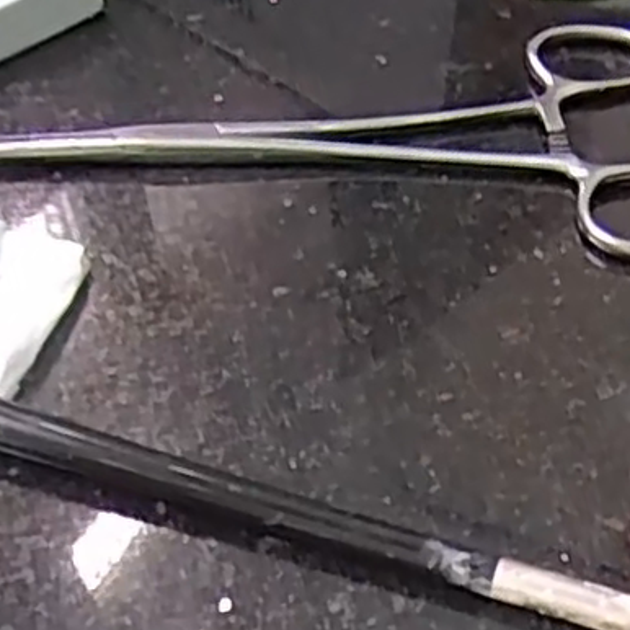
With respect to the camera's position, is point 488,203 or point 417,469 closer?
point 417,469

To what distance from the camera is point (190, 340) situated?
182 millimetres

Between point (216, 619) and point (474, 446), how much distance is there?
4.8 cm

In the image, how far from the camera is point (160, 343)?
183 millimetres

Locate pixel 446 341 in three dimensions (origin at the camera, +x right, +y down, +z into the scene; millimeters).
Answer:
(23, 5, 178)

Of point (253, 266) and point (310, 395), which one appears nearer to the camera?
point (310, 395)

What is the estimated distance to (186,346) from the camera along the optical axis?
0.181 meters

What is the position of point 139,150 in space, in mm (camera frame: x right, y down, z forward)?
(-34, -32, 217)

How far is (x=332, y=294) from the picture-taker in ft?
0.617

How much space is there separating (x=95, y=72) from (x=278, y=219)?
2.60 inches

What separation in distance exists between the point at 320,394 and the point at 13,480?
0.048 meters

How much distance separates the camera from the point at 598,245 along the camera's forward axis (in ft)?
0.632

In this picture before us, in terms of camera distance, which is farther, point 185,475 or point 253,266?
point 253,266

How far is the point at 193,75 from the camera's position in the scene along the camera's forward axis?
24.0 centimetres

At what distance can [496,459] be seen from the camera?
0.523ft

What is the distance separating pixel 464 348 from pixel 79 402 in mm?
64

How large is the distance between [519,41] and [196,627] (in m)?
0.163

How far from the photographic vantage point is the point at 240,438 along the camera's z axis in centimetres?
16.6

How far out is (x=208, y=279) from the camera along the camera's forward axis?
19.3cm

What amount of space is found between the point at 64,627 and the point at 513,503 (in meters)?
0.066

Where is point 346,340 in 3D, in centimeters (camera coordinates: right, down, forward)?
(0.6, 0.5, 18.0)
